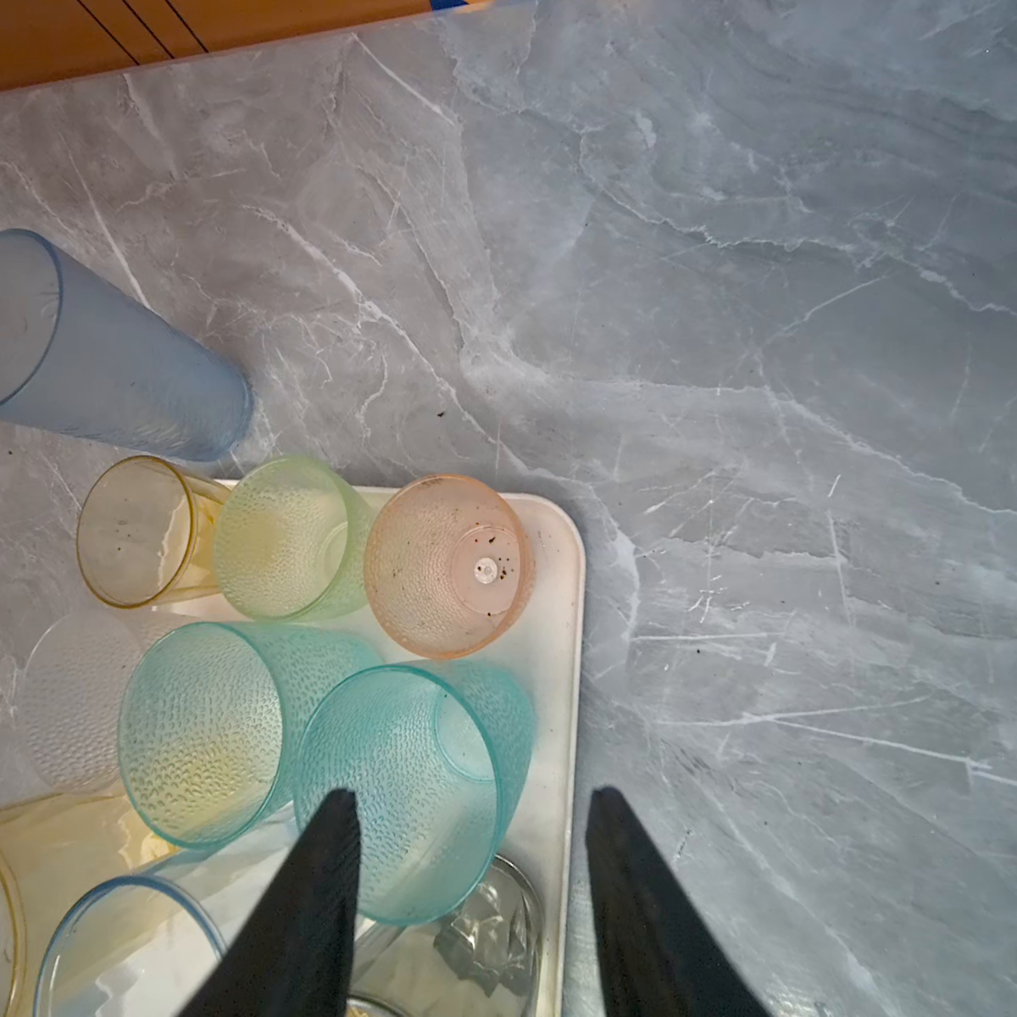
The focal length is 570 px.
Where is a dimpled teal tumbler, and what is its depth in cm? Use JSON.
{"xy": [227, 686], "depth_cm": 22.3}
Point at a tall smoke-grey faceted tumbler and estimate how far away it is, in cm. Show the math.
Location: (47, 351)
Endpoints: (75, 436), (108, 283)
Span in the image = √((108 - 75)² + (436 - 283)²) = 157 px
True span ≈ 7.3 cm
Depth = focal length × true span / span in the image = 570 × 7.3 / 157 = 26.5 cm
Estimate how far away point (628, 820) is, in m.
0.083
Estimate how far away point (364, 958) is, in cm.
27.5
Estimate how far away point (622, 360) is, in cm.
32.1
